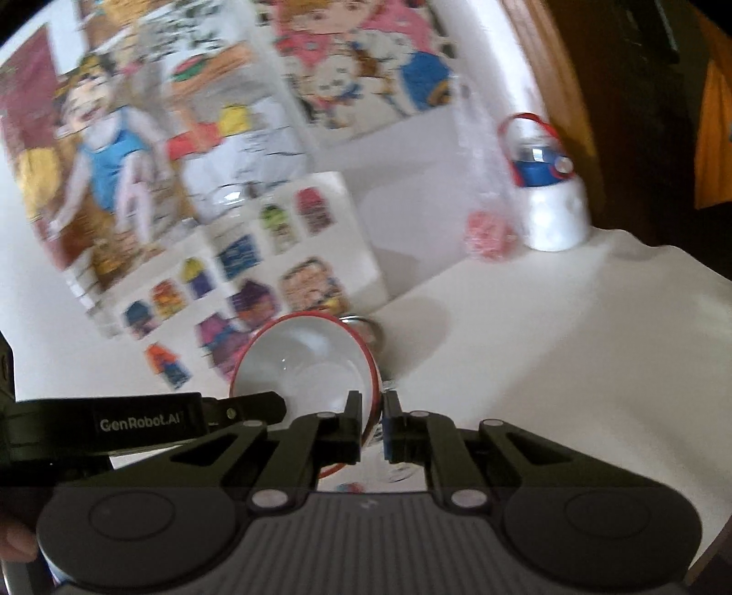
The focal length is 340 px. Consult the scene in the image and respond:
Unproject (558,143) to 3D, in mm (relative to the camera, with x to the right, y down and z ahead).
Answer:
(257, -235, 362)

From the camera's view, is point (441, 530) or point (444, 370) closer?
point (441, 530)

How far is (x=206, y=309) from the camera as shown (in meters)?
0.418

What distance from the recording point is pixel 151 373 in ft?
1.381

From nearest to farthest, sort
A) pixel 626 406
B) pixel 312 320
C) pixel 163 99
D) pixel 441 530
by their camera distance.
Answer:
pixel 441 530 → pixel 312 320 → pixel 626 406 → pixel 163 99

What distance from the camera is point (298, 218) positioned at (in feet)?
1.364

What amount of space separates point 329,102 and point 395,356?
1.107ft

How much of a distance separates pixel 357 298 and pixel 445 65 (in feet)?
1.239

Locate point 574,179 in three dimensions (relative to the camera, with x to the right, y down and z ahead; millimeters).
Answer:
(267, -178, 354)

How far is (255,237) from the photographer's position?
1.335ft

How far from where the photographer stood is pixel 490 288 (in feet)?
1.462

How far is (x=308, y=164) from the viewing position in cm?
39.3

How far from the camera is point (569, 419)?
245 millimetres

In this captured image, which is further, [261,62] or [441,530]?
[261,62]

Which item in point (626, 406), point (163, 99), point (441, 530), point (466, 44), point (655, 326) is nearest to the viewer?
point (441, 530)

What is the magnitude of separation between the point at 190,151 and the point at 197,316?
0.216 meters

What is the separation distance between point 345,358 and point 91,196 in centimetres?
40.7

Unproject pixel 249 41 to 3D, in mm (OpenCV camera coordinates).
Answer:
(-150, -345, 299)

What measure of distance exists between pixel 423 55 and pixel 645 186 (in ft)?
1.416

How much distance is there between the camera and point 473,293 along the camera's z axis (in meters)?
0.453

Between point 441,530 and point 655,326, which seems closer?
point 441,530

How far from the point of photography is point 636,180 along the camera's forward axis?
398mm

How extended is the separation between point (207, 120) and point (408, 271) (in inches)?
13.82
